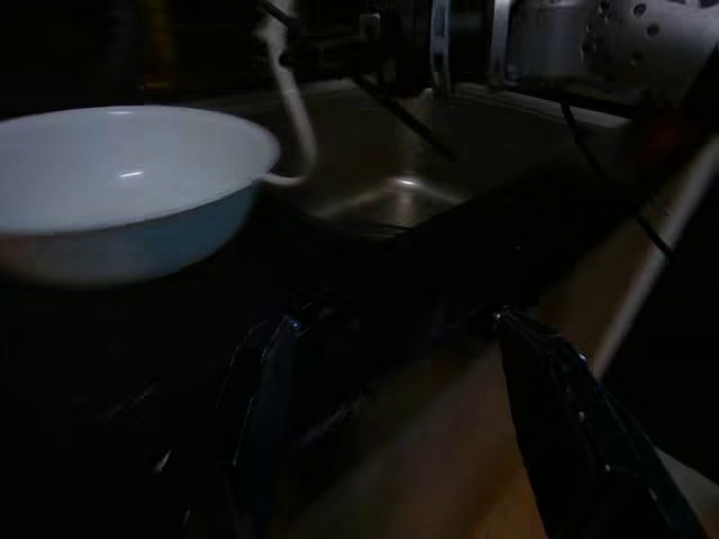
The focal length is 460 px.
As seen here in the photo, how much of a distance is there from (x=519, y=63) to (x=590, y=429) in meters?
0.23

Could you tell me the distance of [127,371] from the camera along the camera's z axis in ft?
0.58

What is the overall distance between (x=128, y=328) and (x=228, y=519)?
0.16 meters

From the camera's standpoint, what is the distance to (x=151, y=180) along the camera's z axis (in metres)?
0.29

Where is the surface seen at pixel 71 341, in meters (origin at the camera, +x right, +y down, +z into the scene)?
(-0.122, 0.032, 0.188)

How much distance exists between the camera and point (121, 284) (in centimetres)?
22.1

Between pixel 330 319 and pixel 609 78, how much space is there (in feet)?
0.62

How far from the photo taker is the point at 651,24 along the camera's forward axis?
214 millimetres

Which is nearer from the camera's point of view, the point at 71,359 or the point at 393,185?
the point at 71,359

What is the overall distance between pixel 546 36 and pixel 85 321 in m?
0.26

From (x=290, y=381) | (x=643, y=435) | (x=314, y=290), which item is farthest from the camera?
(x=314, y=290)

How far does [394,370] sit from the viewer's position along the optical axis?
0.19 meters

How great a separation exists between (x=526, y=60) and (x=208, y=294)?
8.17 inches

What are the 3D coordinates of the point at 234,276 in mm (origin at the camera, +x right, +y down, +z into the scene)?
(-67, 6, 235)

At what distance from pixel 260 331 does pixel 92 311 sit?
14.9 centimetres

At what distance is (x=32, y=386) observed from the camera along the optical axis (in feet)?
0.55

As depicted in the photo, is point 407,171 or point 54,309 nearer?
point 54,309

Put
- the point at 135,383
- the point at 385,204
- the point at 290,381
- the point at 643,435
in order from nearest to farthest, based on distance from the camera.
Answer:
the point at 643,435, the point at 290,381, the point at 135,383, the point at 385,204

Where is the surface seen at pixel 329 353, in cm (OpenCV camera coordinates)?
(-1.4, 3.7, 18.9)

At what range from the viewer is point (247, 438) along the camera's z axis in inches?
2.81

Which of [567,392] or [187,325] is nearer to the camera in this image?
[567,392]

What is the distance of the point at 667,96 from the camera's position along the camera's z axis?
0.745 feet

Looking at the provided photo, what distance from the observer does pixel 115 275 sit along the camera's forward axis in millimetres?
212
